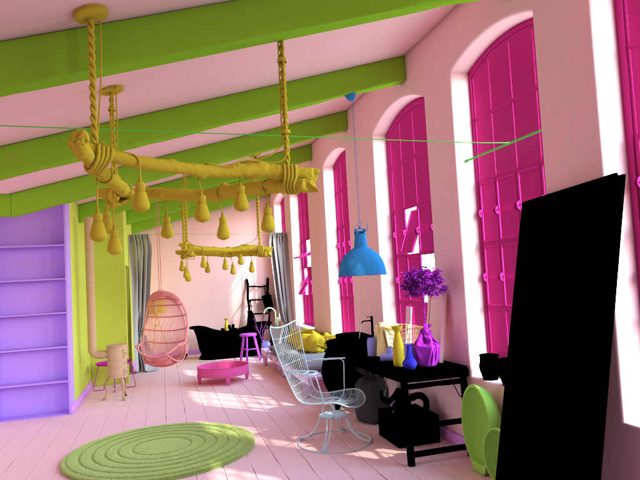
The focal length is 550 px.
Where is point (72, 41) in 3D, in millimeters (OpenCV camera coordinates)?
(-1491, -1235, 3343)

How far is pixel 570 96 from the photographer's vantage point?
3752 mm

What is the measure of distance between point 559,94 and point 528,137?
699 mm

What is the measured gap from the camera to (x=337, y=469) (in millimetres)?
4883

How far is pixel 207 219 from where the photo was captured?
3542 millimetres

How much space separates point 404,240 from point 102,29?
14.3ft

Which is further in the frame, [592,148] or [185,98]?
[185,98]

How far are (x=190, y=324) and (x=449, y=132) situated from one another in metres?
9.64

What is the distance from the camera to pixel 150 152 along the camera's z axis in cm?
702

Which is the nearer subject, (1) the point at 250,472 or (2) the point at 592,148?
(2) the point at 592,148

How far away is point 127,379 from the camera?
389 inches

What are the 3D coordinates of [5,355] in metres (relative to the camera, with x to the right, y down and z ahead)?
(-4.34, 1.50, 7.64)

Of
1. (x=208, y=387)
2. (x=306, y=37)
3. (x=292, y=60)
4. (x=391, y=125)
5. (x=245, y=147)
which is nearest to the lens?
(x=306, y=37)

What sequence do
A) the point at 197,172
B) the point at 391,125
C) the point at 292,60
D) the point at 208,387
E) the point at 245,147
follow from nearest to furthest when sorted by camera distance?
the point at 197,172 → the point at 292,60 → the point at 391,125 → the point at 245,147 → the point at 208,387

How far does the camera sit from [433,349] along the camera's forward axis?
16.9ft

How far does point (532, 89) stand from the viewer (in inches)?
175

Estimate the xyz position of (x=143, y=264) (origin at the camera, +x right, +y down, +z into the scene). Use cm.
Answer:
(-363, 36, 1140)

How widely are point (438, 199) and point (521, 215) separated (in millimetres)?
1392

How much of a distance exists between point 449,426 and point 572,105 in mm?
3318

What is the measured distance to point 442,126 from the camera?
17.9 feet

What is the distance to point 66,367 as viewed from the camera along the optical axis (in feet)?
25.7

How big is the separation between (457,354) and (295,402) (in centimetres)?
305

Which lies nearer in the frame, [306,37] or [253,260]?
[306,37]
